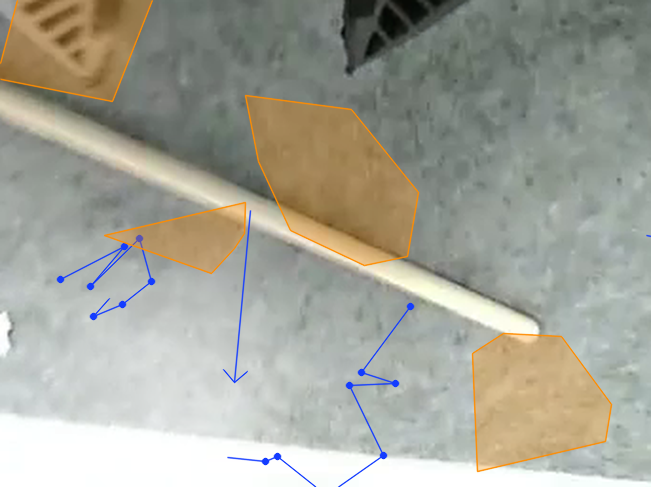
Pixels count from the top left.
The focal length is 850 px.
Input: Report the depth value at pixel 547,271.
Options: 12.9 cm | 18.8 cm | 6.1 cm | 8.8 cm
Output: 18.8 cm
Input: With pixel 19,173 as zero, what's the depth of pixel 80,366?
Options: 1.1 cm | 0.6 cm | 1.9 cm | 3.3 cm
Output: 3.3 cm
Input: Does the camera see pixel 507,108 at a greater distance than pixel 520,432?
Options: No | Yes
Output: No
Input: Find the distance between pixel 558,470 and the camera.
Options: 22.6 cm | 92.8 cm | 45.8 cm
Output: 22.6 cm
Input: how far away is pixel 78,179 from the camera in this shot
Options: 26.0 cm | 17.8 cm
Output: 17.8 cm
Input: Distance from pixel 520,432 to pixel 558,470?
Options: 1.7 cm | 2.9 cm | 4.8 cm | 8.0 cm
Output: 1.7 cm
